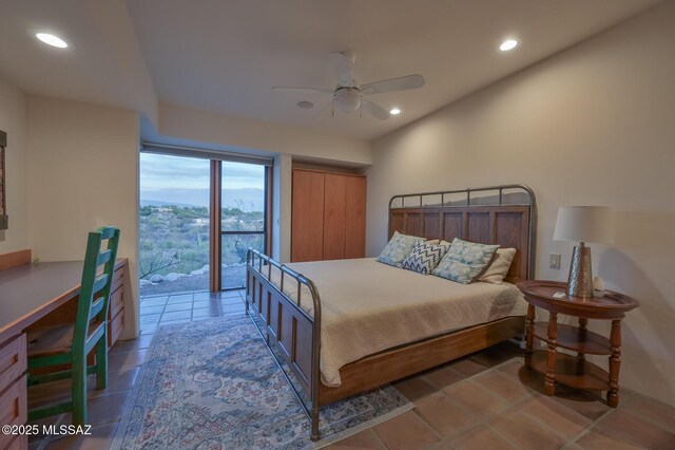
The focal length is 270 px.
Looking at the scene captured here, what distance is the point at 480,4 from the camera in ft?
5.99

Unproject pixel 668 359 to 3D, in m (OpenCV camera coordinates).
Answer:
(2.26, 0.92, 1.83)

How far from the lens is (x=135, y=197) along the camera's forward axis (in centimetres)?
268

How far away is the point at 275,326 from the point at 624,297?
260 centimetres

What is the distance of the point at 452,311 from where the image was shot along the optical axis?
2082mm

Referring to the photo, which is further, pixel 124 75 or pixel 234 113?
pixel 234 113

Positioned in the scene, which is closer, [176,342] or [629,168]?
[629,168]

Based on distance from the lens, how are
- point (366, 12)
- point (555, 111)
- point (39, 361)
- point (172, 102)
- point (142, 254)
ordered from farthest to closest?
point (142, 254) > point (172, 102) > point (555, 111) > point (366, 12) > point (39, 361)

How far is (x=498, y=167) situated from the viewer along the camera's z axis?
288 cm

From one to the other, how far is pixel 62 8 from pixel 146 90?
1.27 metres

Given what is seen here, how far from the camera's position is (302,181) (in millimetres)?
4398

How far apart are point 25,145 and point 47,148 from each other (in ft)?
0.44

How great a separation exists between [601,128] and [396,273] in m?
2.13

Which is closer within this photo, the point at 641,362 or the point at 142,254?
the point at 641,362

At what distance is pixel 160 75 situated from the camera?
108 inches

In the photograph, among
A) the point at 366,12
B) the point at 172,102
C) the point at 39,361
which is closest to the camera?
the point at 39,361

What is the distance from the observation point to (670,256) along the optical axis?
1828 mm

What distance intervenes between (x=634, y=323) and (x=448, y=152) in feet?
7.65

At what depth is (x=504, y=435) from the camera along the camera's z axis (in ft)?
5.17

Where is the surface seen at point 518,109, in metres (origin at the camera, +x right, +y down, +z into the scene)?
(1.82, -1.16, 2.69)

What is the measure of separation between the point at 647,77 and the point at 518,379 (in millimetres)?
2416

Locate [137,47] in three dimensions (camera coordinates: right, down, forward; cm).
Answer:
(-164, -145, 219)

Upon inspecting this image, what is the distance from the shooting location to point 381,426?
1.63 m
